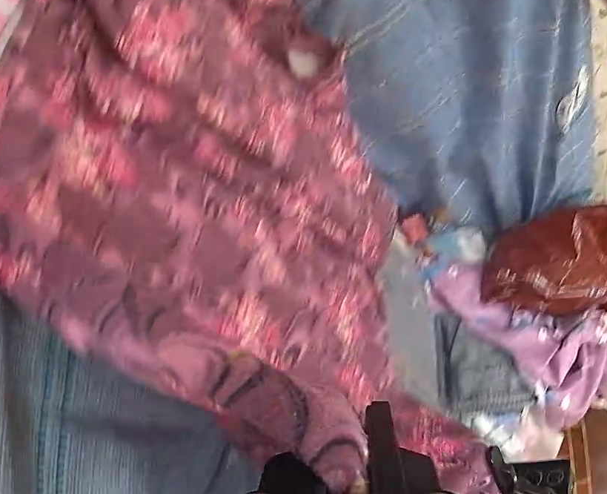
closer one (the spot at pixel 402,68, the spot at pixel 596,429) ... The spot at pixel 402,68.
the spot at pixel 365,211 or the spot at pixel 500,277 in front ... The spot at pixel 365,211.
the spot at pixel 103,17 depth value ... 21 cm.
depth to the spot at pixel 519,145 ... 71 cm.
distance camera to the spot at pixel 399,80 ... 54 cm.
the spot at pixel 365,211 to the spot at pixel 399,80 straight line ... 22 cm.
